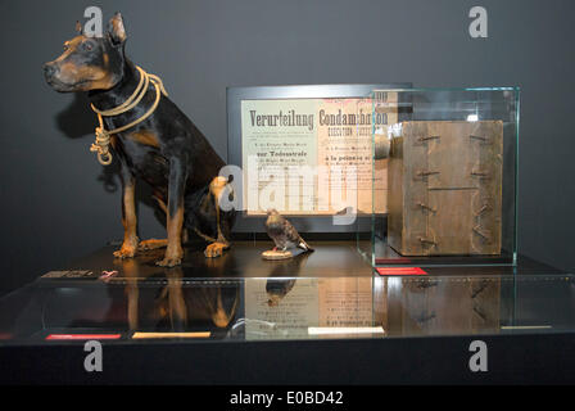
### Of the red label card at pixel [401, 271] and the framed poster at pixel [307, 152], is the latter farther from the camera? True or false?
true

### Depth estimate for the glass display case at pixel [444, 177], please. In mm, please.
Maybe 1996 millimetres.

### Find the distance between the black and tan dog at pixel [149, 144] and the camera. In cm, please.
200 centimetres, roughly.

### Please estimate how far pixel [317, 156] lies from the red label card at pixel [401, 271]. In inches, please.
Around 25 inches.

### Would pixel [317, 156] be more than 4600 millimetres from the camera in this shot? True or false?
false

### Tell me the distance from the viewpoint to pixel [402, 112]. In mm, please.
Somewhere near 1990 millimetres.

